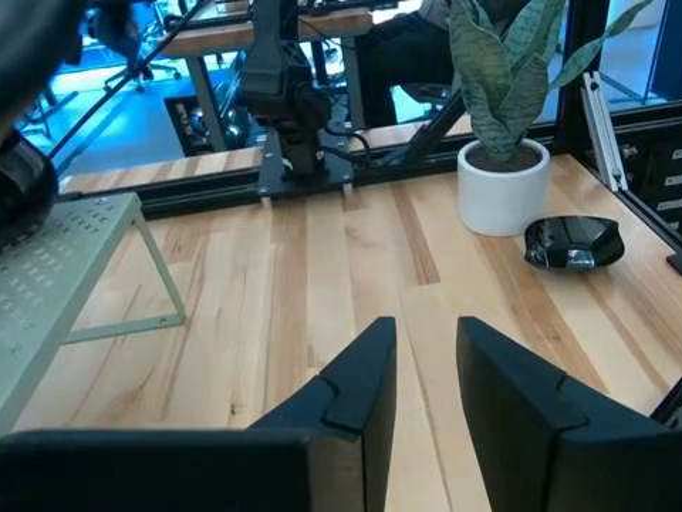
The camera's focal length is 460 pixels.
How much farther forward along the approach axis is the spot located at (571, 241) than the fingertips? approximately 31.2 centimeters
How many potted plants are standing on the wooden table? There is one potted plant on the table.
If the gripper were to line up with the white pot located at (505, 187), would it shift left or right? right
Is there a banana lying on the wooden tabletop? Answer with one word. No
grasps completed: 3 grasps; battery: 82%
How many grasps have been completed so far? So far, 3 grasps have been completed.
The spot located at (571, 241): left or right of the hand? right
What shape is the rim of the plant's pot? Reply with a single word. Round
